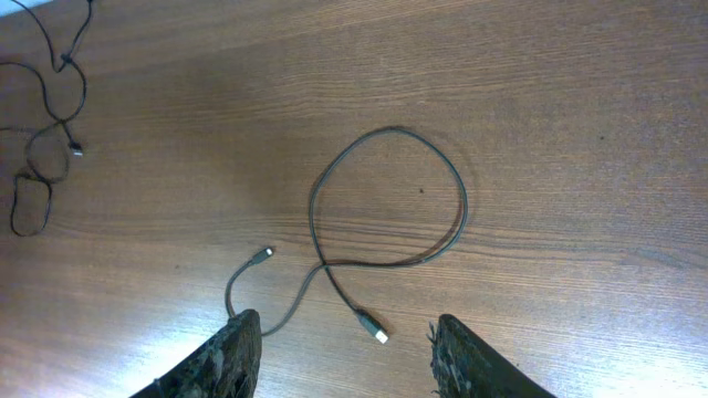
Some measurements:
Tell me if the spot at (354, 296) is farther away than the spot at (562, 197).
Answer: Yes
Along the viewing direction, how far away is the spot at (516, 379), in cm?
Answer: The camera is 6.1 cm from the spot at (516, 379).
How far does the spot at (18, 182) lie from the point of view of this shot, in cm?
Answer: About 67.2 cm from the camera.
